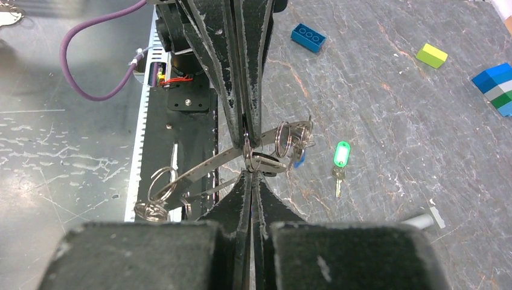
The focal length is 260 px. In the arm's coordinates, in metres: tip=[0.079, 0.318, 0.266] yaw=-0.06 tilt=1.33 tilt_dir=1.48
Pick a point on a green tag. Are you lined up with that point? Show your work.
Green tag: pixel (342, 153)
Going straight down, the gripper lands at: (235, 232)
Offset right in the picture ≈ 0.177 m
Offset up in the picture ≈ 0.128 m
Picture right, in the arm's axes = (cos(yaw), sin(yaw)) = (cos(-0.06), sin(-0.06)) = (0.998, -0.060)
Picture up, in the arm's axes = (-sin(yaw), cos(yaw)) = (0.060, 0.998)
Move = offset right * picture right + offset up * picture up = 0.177 * (0.998, -0.060) + 0.128 * (0.060, 0.998) = (0.184, 0.117) m
Target = tip + move = (0.079, 0.318) + (0.184, 0.117) = (0.263, 0.435) m
Length of the move = sqrt(0.184^2 + 0.117^2) = 0.218 m
Lined up (within 0.02 m)? 0.218 >= 0.02, so no
